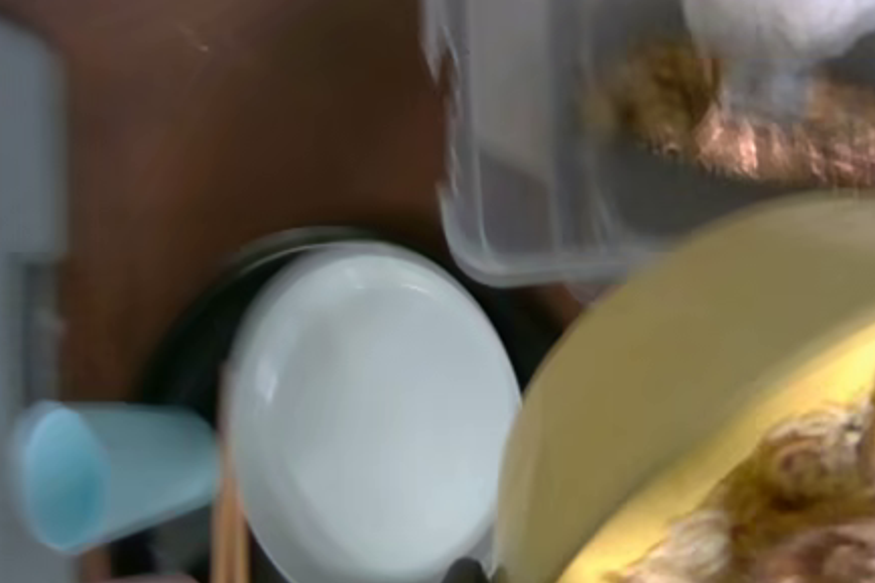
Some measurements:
Is the blue cup seen at (115,460) skinnier than 1.4in?
No
Where the blue cup seen at (115,460) is the reference, is the white plate seen at (373,406) right or left of it in the photo?
Right
